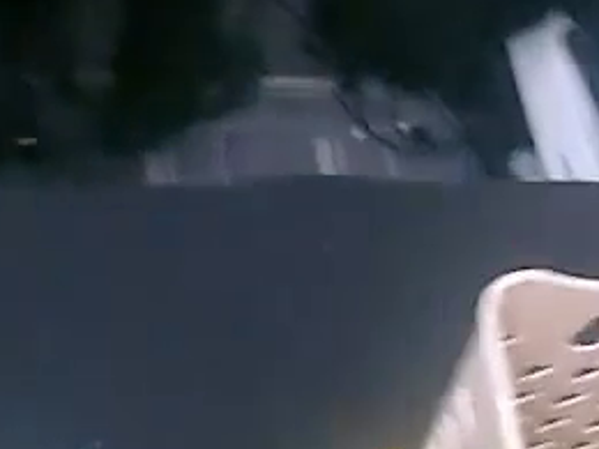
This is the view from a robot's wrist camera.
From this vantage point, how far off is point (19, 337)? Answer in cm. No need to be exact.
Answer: 43
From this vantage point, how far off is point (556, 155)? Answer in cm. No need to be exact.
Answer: 115
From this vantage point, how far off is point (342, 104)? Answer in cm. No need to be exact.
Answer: 131
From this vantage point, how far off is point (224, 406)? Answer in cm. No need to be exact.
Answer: 42
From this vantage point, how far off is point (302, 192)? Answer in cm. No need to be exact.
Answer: 49
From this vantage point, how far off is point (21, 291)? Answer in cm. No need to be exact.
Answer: 44
